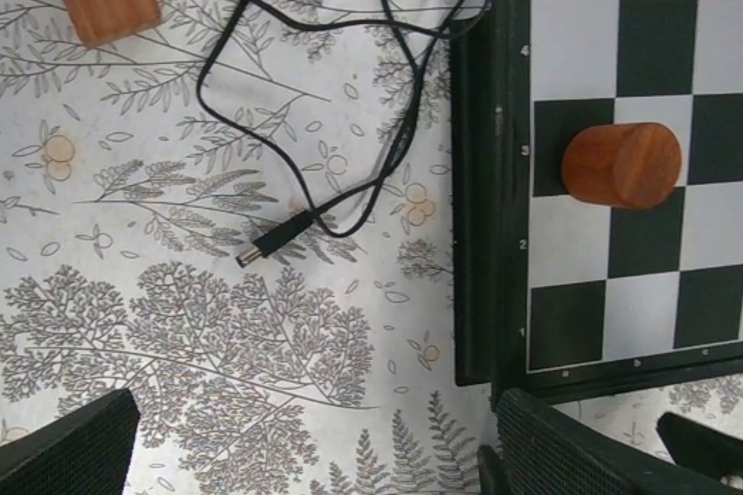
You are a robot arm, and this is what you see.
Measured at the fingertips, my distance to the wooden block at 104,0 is 6.2 in.
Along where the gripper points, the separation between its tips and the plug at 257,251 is 3.9 in.
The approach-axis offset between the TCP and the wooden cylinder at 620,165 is 3.6 in.
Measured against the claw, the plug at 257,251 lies left.
